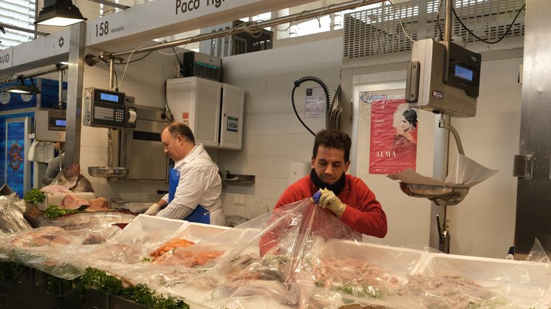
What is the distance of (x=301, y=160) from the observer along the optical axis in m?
5.94

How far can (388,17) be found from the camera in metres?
4.46

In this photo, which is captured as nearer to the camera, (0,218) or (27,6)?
(0,218)

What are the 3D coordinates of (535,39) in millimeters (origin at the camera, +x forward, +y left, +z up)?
(2437, -1300, 576)

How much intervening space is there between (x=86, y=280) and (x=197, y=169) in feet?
5.74

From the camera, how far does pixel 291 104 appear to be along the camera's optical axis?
6084 millimetres

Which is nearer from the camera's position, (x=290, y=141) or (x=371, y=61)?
(x=371, y=61)

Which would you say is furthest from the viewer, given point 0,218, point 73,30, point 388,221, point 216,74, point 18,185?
point 18,185

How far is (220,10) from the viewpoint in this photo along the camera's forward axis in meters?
3.93

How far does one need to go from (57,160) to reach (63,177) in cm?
100

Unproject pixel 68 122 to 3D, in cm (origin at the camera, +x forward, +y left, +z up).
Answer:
(577, 230, 35)

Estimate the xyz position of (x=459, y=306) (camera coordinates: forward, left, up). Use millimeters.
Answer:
(1644, -613, -504)

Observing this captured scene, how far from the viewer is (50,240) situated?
3.19 metres

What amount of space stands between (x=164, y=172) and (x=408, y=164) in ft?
11.1

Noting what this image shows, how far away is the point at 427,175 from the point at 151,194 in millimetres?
3728

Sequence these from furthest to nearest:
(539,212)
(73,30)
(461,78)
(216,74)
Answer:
(216,74) → (73,30) → (461,78) → (539,212)

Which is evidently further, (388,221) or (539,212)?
(388,221)

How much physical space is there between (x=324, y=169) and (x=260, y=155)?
3599 mm

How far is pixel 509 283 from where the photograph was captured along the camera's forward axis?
1.96 meters

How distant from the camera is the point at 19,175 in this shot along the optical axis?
26.1ft

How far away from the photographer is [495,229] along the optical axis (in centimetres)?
379

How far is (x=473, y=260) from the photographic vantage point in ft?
7.03

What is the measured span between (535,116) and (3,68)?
647cm
